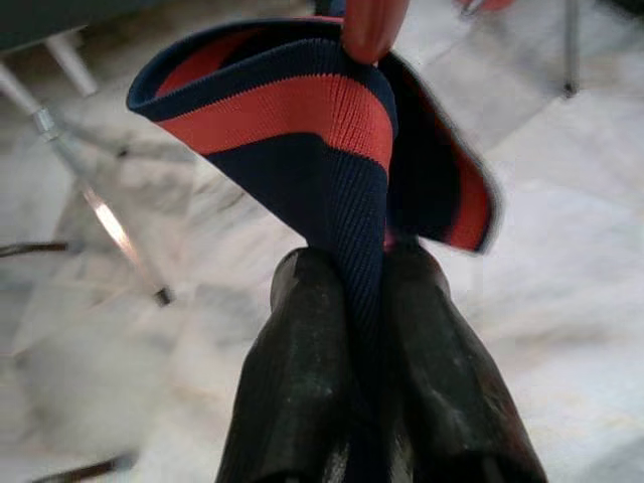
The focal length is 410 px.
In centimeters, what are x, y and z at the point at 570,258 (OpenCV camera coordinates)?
(46.0, 3.2, 76.3)

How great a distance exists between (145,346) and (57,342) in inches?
7.03

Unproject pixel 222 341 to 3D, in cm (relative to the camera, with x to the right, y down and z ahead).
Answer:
(-18.6, 18.0, 72.1)

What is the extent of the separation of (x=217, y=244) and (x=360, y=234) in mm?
773

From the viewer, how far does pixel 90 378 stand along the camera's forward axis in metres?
0.736

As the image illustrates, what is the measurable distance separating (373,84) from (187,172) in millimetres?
900

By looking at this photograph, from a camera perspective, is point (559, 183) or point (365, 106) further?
point (559, 183)

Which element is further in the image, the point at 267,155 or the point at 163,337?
the point at 163,337

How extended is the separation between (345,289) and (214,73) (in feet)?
0.168

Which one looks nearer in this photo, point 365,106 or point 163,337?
point 365,106

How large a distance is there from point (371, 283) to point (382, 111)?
0.033 metres

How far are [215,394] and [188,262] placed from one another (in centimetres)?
26.4

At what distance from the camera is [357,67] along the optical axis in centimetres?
7.3

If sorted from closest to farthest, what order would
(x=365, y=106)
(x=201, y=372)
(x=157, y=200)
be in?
1. (x=365, y=106)
2. (x=201, y=372)
3. (x=157, y=200)

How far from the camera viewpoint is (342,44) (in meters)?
0.072

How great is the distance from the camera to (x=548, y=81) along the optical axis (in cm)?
95.9

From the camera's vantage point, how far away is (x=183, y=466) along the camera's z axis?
62.3 cm

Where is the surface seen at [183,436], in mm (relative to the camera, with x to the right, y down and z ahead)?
(-232, 316, 651)

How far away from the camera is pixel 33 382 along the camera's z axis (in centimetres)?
74.4

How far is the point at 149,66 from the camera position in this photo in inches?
3.94

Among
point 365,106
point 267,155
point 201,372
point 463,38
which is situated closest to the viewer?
point 365,106

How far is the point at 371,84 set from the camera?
0.245 feet

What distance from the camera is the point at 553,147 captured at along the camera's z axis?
865 millimetres
